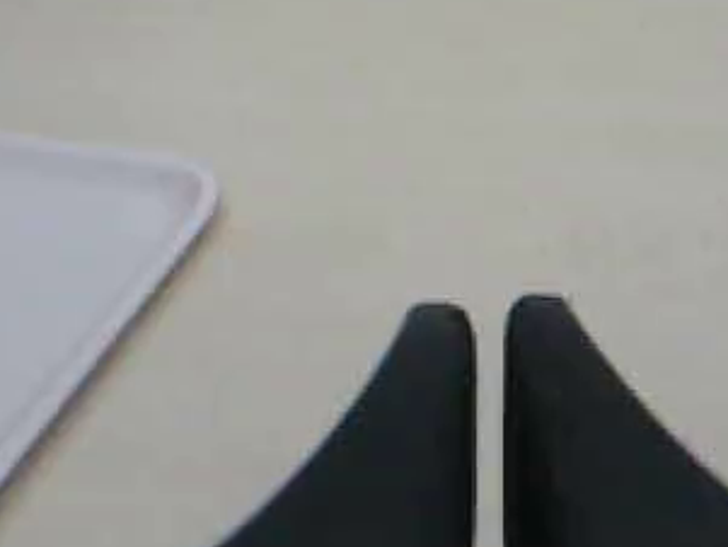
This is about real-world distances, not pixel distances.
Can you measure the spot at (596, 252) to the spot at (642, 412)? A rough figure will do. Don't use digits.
Thirty-five centimetres
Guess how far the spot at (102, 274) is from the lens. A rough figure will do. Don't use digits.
Forty-six centimetres
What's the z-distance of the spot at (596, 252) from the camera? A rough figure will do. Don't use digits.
Forty-four centimetres
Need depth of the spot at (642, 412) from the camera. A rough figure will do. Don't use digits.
Nine centimetres
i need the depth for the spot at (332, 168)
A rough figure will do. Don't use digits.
Fifty centimetres
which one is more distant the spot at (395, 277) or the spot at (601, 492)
The spot at (395, 277)
